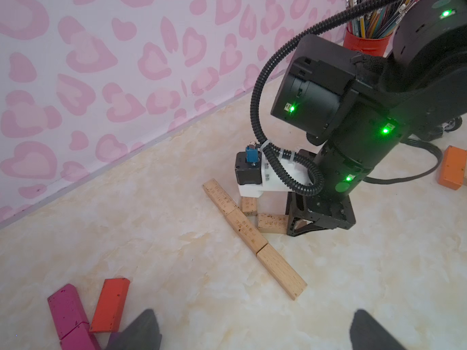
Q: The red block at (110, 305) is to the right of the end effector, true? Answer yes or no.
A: no
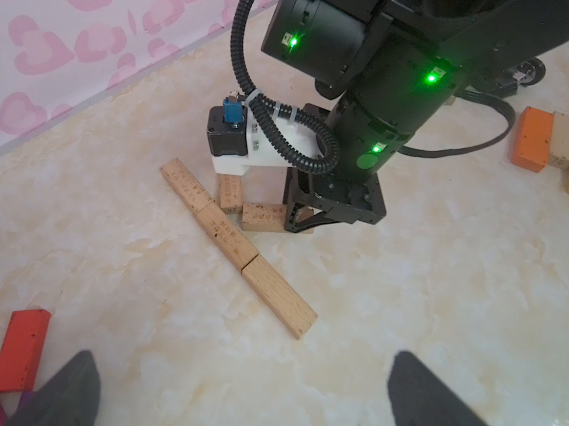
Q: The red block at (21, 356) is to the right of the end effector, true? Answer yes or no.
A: no
